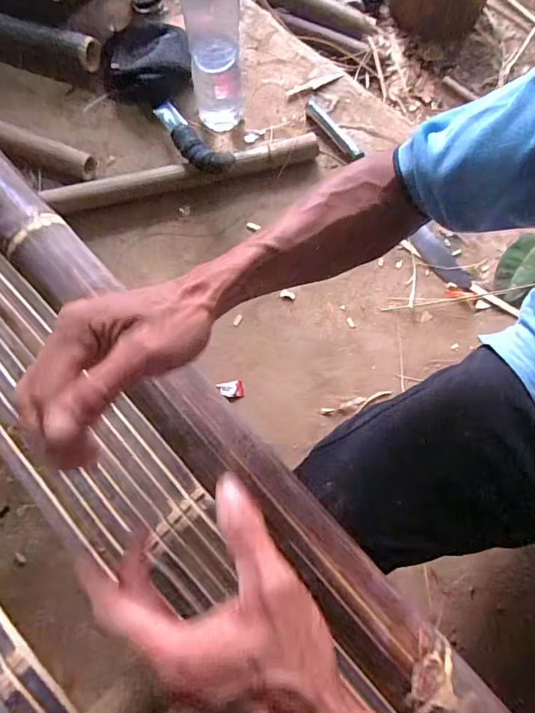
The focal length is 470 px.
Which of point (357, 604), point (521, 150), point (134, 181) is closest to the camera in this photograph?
point (521, 150)

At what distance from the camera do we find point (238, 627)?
10.23 inches

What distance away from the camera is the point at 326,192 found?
36.5cm

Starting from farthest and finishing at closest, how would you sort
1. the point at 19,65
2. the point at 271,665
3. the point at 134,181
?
the point at 19,65, the point at 134,181, the point at 271,665

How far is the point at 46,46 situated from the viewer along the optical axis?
0.834 metres

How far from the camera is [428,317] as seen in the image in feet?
2.599

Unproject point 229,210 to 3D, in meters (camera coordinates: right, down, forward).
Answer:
(-0.066, -0.268, 0.821)

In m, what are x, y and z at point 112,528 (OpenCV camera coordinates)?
(-0.118, 0.128, 0.398)

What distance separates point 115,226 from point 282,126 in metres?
0.365

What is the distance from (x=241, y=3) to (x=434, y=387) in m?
0.899

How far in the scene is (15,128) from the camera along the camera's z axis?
2.676 ft

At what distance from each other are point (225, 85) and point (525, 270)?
613mm

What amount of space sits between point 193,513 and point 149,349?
0.184 m

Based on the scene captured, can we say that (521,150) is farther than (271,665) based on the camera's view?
Yes

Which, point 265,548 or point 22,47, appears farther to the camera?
point 22,47

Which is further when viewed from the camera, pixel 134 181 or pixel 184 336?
pixel 134 181

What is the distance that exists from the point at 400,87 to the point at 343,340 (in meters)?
0.816

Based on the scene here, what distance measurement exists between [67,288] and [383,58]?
1174mm

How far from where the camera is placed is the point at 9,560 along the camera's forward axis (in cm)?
73.3

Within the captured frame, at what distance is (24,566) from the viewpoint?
737mm

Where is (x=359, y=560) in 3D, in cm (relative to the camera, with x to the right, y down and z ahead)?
(7.6, 15.7, 40.0)

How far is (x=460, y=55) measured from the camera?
1.185 m

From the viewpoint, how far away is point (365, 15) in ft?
3.837
